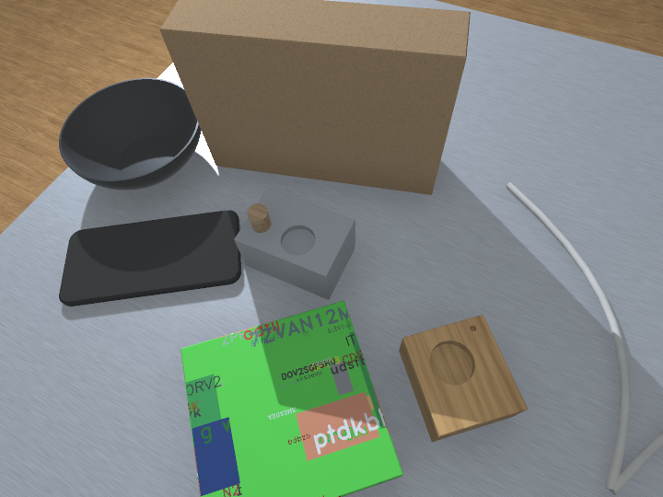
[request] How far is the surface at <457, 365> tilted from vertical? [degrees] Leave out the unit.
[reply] 90
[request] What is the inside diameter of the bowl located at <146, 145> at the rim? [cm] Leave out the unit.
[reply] 13
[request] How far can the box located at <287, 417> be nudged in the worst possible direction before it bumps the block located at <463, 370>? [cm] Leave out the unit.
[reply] 3
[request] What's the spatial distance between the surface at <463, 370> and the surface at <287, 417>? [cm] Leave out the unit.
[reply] 13
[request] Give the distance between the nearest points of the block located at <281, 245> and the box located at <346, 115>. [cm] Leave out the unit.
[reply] 5
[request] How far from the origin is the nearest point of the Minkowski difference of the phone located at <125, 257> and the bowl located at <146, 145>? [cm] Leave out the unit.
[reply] 3
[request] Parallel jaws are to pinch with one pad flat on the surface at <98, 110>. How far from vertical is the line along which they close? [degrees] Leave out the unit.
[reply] 67
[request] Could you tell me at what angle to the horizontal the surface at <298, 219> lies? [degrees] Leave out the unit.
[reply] 0
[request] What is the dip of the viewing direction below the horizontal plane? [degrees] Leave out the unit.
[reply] 60
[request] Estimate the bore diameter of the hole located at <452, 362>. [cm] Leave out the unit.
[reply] 3
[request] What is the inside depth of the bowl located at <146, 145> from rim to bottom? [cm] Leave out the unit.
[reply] 5
